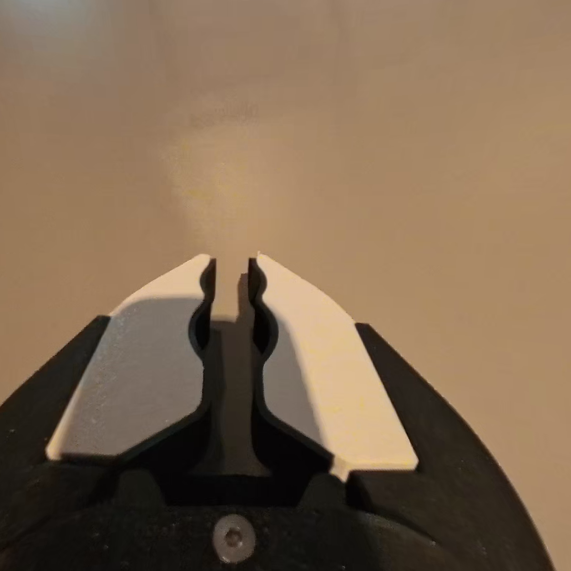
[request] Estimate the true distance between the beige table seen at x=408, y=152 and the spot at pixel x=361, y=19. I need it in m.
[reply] 0.109 m.
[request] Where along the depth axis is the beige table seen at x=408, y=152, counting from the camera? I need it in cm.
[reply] 20.9 cm.
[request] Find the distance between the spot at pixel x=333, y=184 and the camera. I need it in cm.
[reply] 19.7 cm.
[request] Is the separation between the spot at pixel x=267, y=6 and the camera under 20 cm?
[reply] No.
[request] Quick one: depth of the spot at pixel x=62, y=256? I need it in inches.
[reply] 6.5 in.
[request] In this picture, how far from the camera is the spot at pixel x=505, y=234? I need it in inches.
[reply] 7.7 in.
